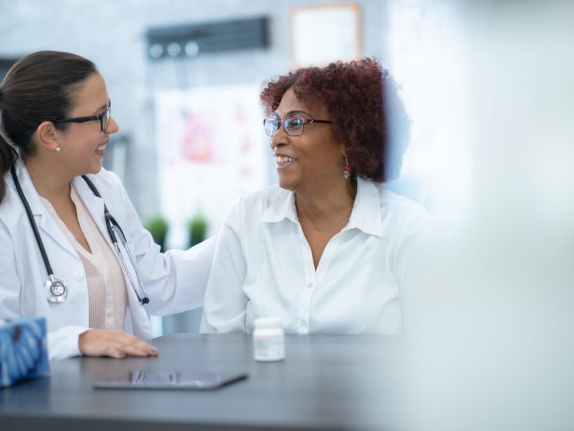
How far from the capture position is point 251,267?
2089 millimetres

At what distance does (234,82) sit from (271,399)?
4.34 metres

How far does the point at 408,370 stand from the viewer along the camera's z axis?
1365 millimetres

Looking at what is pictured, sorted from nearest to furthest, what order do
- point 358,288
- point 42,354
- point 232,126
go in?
point 42,354 → point 358,288 → point 232,126

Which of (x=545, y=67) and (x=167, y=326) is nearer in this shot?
(x=545, y=67)

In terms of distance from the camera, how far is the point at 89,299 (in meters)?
2.02

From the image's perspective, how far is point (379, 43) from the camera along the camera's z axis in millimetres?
4964

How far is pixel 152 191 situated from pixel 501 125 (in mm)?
4905

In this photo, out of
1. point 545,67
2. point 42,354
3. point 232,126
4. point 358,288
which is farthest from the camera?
point 232,126

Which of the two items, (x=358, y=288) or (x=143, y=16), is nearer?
(x=358, y=288)

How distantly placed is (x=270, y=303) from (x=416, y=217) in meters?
0.47

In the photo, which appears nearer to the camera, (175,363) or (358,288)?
(175,363)

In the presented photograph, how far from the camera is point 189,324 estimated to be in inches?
168

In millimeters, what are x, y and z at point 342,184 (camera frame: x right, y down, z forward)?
(163, -90, 2166)

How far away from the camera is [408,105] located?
7.67 ft

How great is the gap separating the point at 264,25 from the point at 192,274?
316 cm

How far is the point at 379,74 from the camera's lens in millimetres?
2202

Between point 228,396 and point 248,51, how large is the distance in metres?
4.29

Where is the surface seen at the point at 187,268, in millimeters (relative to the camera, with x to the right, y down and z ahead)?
(-326, 172, 2391)

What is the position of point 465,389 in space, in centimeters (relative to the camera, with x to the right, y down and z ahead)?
(28, 27, 114)

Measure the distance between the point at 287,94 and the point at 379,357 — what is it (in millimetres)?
970

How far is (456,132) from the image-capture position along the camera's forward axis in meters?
0.83

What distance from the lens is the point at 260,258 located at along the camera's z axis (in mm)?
2095
